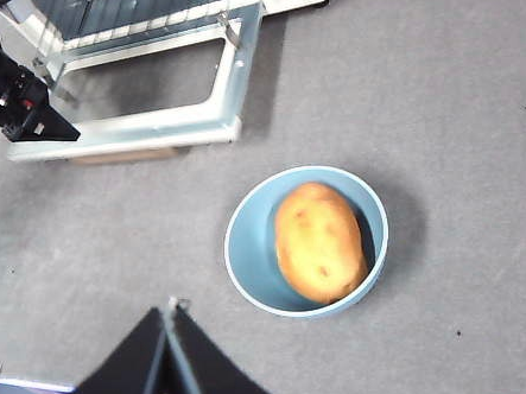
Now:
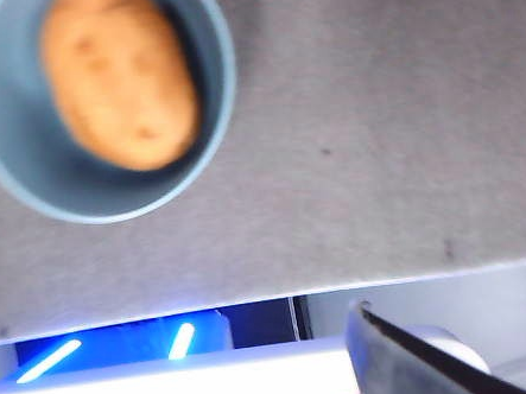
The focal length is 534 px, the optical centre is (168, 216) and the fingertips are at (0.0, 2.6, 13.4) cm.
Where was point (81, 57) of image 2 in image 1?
[296, 219]
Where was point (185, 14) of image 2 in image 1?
[369, 219]
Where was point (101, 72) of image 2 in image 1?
[305, 229]
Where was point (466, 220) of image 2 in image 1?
out of view
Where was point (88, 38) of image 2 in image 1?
[303, 211]
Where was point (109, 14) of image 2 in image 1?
[319, 202]
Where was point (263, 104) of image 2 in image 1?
[415, 289]
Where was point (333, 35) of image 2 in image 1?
[474, 255]
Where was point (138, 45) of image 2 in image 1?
[331, 219]
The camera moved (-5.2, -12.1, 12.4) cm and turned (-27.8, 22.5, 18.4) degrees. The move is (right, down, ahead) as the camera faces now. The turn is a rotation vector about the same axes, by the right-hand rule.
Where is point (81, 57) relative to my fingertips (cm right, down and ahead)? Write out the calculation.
Match in image 1: (296, 219)
Lens distortion: small
Corrected for the turn = (296, 219) rotated by (27.8, -22.5, -18.4) degrees = (32, -70)
Shift in y = -70 - 57 = -127 px
Pixels from centre = -70 - 216 = -286 px
Depth = (focal length · move down - pixels from centre · move ahead) / shift = (534 · (-12.1) - (-286) · 12.4) / (-127) = (-6461.4 - (-3546.4)) / (-127) = -2915 / (-127) = 23.0 cm
Right of the camera = (x - centre x) · depth / focal length = (81 - 168) · 23.0 / 534 = -3.7 cm
Down from the camera = (y - centre y) · depth / focal length = (57 - 216) · 23.0 / 534 = -6.8 cm
Offset = (right, down, depth) - fingertips = (-3.7, -6.8, 23.0) - (0.0, 2.6, 13.4) = (-3.7, -9.4, 9.6) cm
Between the fingers? no
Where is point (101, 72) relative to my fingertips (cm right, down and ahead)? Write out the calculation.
Match in image 1: (305, 229)
Lens distortion: small
Corrected for the turn = (305, 229) rotated by (27.8, -22.5, -18.4) degrees = (46, -60)
Shift in y = -60 - 72 = -132 px
Pixels from centre = -60 - 216 = -276 px
Depth = (focal length · move down - pixels from centre · move ahead) / shift = (534 · (-12.1) - (-276) · 12.4) / (-132) = (-6461.4 - (-3422.4)) / (-132) = -3039 / (-132) = 23.0 cm
Right of the camera = (x - centre x) · depth / focal length = (101 - 168) · 23.0 / 534 = -2.9 cm
Down from the camera = (y - centre y) · depth / focal length = (72 - 216) · 23.0 / 534 = -6.2 cm
Offset = (right, down, depth) - fingertips = (-2.9, -6.2, 23.0) - (0.0, 2.6, 13.4) = (-2.9, -8.8, 9.6) cm
Between the fingers? no
